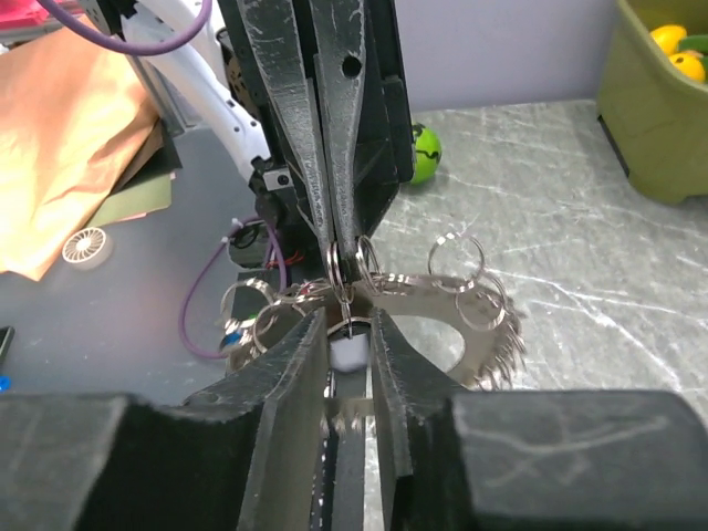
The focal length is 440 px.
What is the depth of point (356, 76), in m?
0.167
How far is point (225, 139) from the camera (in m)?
0.455
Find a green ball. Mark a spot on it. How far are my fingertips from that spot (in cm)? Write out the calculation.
Where the fingertips would meet: pixel (346, 317), depth ≈ 14.9 cm
Green ball: pixel (428, 149), depth ≈ 56.4 cm
Forward = object depth − fingertip depth = 56.4 − 14.9 = 41.5 cm
Right of the fingertips ≈ 9.2 cm
Down from the fingertips ≈ -16.5 cm
Straight-line distance = √(forward² + right² + down²) = √(41.5² + 9.2² + (-16.5)²) = 45.6 cm
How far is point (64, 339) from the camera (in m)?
0.533
